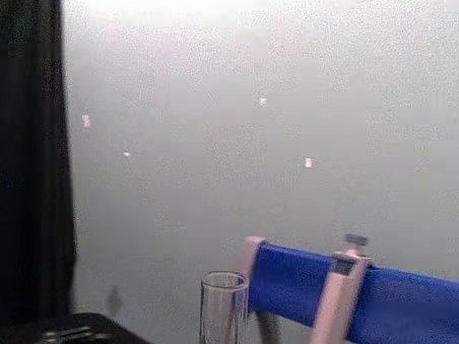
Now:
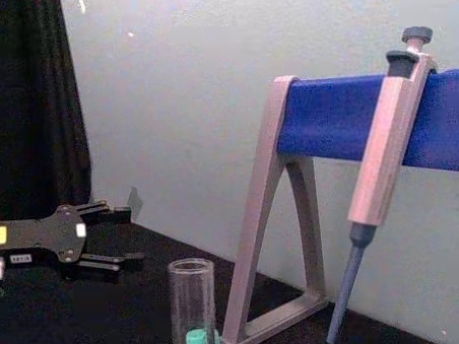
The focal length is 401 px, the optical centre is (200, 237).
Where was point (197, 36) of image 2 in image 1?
[185, 169]
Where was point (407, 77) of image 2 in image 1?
[348, 275]
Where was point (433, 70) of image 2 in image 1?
[370, 267]
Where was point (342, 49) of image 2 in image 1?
[306, 209]
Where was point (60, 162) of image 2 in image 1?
[47, 254]
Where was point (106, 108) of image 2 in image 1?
[97, 210]
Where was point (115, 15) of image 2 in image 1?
[114, 135]
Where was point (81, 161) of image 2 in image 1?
[67, 254]
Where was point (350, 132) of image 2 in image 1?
[306, 301]
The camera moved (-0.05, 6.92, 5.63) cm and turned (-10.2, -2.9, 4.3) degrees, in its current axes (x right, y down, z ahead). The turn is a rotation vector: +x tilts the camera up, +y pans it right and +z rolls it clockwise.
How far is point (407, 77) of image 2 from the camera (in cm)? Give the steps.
Match in image 1: (348, 275)
Lens distortion: small
Without the rotation = (348, 275) rotated by (10.2, 2.9, -4.3) degrees = (372, 191)
Parallax in y = 191 - 77 = 114 px
Pixels from centre = 191 - 237 = -46 px
Depth = (focal length * move down - pixels from centre * move ahead) / parallax = (401 * 6.92 - (-46) * 5.63) / 114 = (2774.92 - (-258.98)) / 114 = 3033.9 / 114 = 26.6 cm
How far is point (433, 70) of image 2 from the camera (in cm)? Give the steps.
Match in image 1: (370, 267)
Lens distortion: small
Without the rotation = (370, 267) rotated by (10.2, 2.9, -4.3) degrees = (395, 181)
Parallax in y = 181 - 70 = 111 px
Pixels from centre = 181 - 237 = -56 px
Depth = (focal length * move down - pixels from centre * move ahead) / parallax = (401 * 6.92 - (-56) * 5.63) / 111 = (2774.92 - (-315.28)) / 111 = 3090.2 / 111 = 27.8 cm
